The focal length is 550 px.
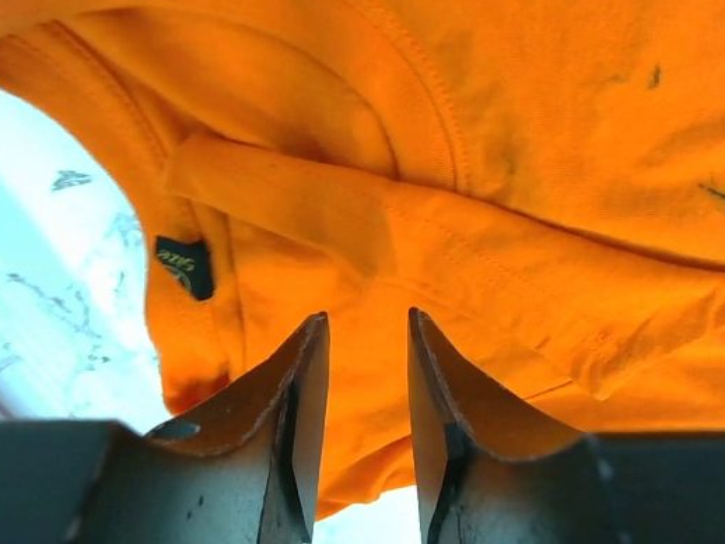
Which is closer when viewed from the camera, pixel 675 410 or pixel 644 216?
pixel 644 216

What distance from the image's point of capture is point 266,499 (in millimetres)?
64

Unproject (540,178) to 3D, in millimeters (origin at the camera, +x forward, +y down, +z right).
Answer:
(155, -27, 51)

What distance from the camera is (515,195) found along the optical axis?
158 millimetres

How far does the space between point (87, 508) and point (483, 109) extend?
0.437ft

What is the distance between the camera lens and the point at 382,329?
0.187 m

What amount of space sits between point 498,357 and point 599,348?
0.110 ft

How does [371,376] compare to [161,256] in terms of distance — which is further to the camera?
[371,376]

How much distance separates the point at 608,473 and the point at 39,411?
0.830 feet

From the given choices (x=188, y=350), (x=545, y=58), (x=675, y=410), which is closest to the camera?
(x=545, y=58)

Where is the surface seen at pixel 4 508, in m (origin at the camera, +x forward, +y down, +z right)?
(0.031, 0.013, -0.020)

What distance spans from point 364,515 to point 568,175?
20.4 cm

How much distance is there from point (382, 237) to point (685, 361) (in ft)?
0.406

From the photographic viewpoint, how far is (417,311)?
15.6cm

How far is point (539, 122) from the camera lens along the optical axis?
0.475ft

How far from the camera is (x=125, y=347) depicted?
0.207 m

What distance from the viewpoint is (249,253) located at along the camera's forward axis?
165mm

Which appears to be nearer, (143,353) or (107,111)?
(107,111)

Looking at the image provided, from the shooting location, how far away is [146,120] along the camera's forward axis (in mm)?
144

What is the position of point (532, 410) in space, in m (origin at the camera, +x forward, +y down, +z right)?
(0.086, 0.022, 0.027)

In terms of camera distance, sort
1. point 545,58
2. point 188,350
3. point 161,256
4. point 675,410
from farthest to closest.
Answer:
point 675,410 → point 188,350 → point 161,256 → point 545,58

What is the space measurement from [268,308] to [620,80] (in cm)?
12.2

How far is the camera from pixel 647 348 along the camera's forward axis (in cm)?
18.4
